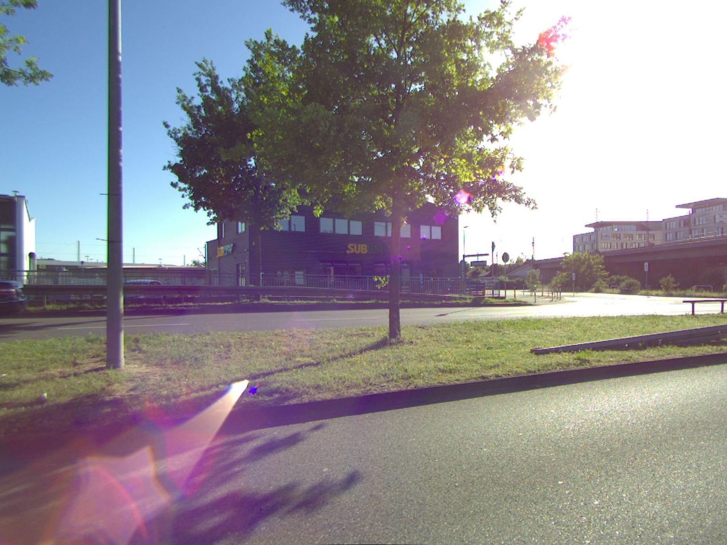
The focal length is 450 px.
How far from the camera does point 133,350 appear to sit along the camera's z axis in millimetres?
7232

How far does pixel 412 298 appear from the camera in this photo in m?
20.1

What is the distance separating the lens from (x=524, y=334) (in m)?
10.5

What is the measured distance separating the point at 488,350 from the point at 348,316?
7.05m

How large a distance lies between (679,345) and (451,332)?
4.51 meters

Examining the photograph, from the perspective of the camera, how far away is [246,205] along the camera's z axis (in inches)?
692

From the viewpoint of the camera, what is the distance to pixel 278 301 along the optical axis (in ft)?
56.2

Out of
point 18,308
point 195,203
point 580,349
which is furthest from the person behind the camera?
point 195,203

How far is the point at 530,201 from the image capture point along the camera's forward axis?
9034 mm

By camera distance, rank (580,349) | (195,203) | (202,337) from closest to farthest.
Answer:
(580,349), (202,337), (195,203)

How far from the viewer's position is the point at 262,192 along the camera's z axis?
17687 millimetres

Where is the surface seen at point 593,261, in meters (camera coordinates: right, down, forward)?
(37.54, -1.76, 72.12)

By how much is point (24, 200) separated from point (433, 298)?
24.7 metres

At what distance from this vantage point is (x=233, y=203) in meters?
17.5

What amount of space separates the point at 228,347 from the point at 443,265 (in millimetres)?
30294

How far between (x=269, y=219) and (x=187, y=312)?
5.02 metres

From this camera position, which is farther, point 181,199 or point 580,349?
point 181,199

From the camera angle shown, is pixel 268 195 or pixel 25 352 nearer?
pixel 25 352

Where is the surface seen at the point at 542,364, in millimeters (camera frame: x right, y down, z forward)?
(2693, 1321, 6664)

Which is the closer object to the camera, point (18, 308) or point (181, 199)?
point (18, 308)

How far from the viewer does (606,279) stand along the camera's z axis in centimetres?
6868

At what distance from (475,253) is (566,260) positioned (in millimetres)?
46836

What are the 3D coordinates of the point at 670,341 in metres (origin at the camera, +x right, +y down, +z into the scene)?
(6.36, 1.37, 9.13)
